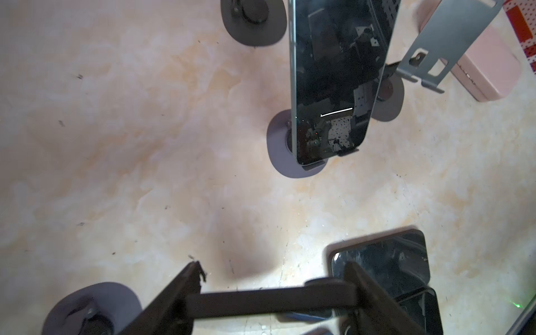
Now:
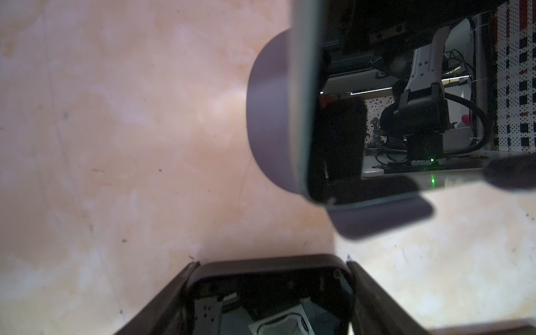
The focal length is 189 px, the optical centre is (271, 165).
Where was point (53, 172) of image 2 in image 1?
[195, 183]
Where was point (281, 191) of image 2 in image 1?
[285, 178]
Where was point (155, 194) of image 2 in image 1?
[235, 187]
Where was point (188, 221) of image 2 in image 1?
[249, 197]
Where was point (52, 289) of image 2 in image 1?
[197, 233]
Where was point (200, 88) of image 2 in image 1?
[248, 142]
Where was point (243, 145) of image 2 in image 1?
[267, 162]
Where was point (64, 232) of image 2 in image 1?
[201, 208]
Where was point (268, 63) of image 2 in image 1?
[273, 128]
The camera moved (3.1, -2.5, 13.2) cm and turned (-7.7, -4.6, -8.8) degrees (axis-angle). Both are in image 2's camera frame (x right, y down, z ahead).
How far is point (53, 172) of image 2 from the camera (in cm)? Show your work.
Same point in image 1: (195, 183)
Lens distortion: small
With the camera's turn undone = (195, 183) rotated by (7.7, 4.6, 8.8) degrees = (212, 147)
Parallax in x = 212 − 53 = 159 px
Pixels from centre = 212 − 271 = -59 px
Depth = (focal length × move right − pixels from centre × move ahead) / parallax = (189 × 3.1 − (-59) × 13.2) / 159 = (585.9 − (-778.8)) / 159 = 1364.7 / 159 = 8.6 cm
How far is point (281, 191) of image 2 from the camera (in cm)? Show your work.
Same point in image 1: (285, 178)
Lens distortion: small
With the camera's turn undone = (285, 178) rotated by (7.7, 4.6, 8.8) degrees = (300, 156)
Parallax in y = 156 − 191 = -35 px
Pixels from centre = 156 − 165 = -9 px
Depth = (focal length × move down − pixels from centre × move ahead) / parallax = (189 × (-2.5) − (-9) × 13.2) / (-35) = (-472.5 − (-118.8)) / (-35) = -353.7 / (-35) = 10.1 cm
